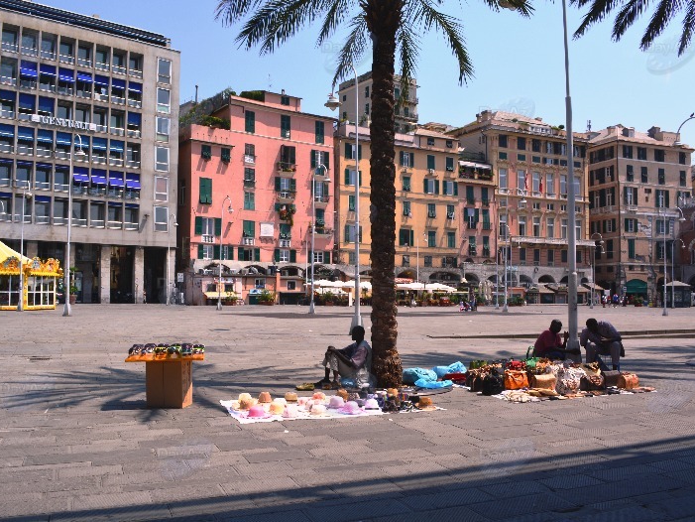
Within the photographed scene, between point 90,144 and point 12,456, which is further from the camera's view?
point 90,144

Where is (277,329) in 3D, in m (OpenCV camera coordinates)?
(-2.63, 2.58, 24.55)

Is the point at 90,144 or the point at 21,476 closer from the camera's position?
the point at 21,476

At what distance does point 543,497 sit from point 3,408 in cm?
693

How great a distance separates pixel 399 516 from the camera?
4.86 metres

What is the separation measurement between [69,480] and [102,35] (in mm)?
56595

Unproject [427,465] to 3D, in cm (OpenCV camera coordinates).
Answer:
(76, 194, 623)

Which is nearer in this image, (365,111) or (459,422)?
(459,422)

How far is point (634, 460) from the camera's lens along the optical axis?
6.49 metres

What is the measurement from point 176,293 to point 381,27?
49871 mm

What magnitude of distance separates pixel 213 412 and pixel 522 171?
72454 millimetres

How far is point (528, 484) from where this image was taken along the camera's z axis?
5692mm

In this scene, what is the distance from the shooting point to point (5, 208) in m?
50.1

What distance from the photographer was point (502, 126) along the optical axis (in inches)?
2947

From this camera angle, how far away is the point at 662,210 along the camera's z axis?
7297 centimetres

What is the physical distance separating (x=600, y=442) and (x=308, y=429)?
329 cm

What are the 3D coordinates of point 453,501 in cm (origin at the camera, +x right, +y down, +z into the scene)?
(84, 191, 522)

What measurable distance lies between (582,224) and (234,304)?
45.5 m

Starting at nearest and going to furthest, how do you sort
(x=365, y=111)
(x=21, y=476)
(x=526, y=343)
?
1. (x=21, y=476)
2. (x=526, y=343)
3. (x=365, y=111)

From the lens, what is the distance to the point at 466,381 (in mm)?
11286

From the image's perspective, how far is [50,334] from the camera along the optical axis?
20098mm

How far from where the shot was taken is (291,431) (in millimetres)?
7674

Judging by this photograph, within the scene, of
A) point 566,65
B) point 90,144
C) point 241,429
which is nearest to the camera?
point 241,429
